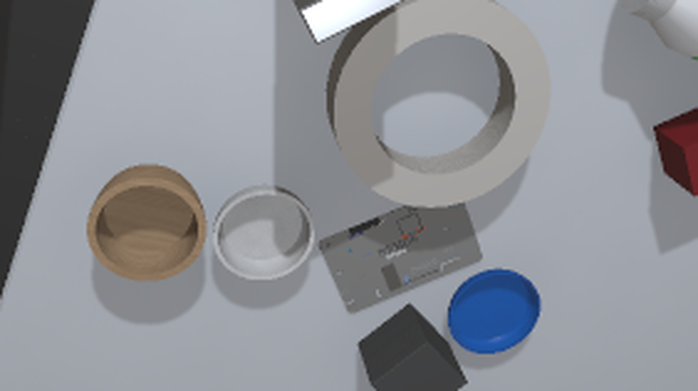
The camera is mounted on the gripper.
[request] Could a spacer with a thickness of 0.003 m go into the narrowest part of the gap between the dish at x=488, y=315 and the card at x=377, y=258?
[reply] yes
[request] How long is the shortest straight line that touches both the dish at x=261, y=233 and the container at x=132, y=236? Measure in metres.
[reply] 0.005 m
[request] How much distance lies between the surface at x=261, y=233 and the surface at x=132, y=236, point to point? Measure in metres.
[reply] 0.068 m
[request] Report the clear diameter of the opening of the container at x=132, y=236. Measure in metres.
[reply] 0.051 m
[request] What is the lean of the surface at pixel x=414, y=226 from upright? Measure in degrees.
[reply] 90°
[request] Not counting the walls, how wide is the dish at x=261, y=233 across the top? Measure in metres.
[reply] 0.049 m
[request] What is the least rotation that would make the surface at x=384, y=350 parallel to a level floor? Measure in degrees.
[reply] 90°
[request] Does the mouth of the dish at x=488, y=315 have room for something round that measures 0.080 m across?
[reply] no
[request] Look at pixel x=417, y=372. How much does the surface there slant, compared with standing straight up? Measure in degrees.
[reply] 89°
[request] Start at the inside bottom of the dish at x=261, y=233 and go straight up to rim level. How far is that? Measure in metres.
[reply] 0.013 m
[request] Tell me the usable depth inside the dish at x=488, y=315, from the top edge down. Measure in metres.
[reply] 0.009 m
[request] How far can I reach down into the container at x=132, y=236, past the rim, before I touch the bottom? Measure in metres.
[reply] 0.021 m
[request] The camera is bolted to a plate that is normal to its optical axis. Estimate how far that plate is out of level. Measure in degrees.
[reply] 28°
